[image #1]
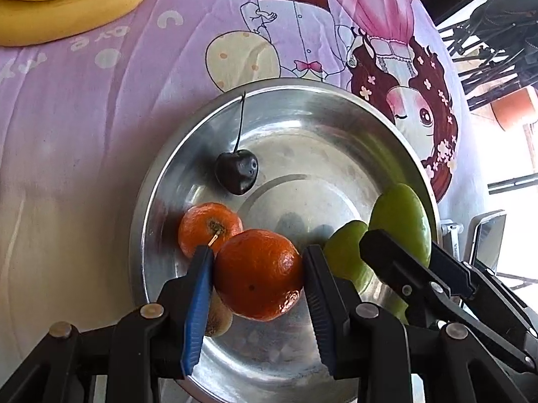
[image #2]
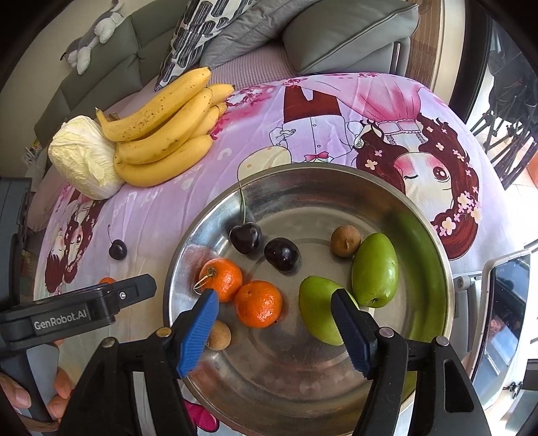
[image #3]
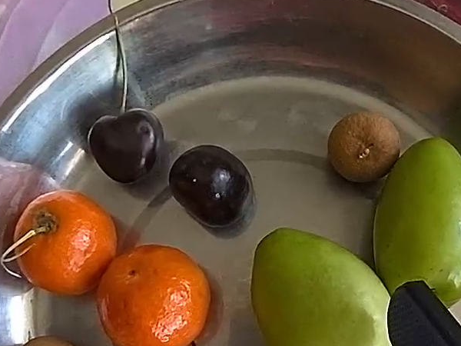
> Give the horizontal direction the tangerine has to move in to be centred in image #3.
right
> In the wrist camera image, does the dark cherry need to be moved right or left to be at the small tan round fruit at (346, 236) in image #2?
right
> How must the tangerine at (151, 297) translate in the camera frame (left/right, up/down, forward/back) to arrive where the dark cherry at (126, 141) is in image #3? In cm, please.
left by 1.2, then up by 4.8, then forward by 3.6
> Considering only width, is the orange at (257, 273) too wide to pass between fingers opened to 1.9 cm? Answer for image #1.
yep
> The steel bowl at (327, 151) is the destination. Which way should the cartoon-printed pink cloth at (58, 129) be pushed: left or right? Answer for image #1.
right
